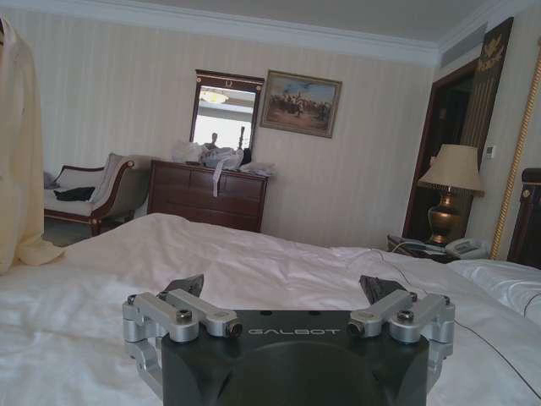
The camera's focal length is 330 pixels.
Query: What's the distance to the bed @ x=101, y=280 from the camera position? No need to be exact. Reply in plain English.
Result: Somewhere near 0.9 m.
Query: camera-to-spot at x=68, y=166 minus camera-to-spot at x=505, y=157? No need to be exact. Reply in plain English.
Result: Estimated 1.7 m.
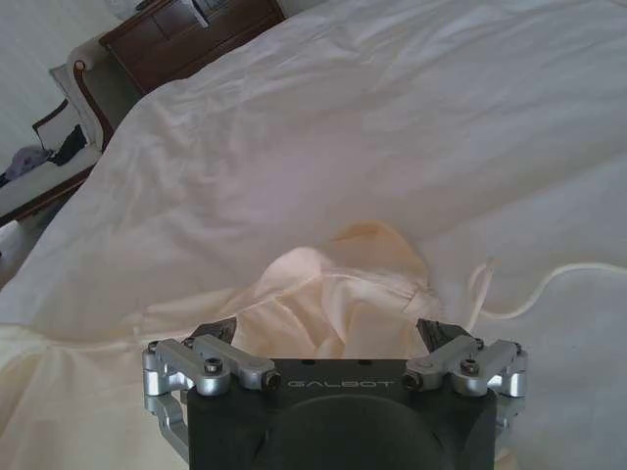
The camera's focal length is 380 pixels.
Query: What's the distance to the shirt @ x=338, y=279 from the camera position? No need to be exact. Reply in plain English.
Result: Somewhere near 0.3 m.
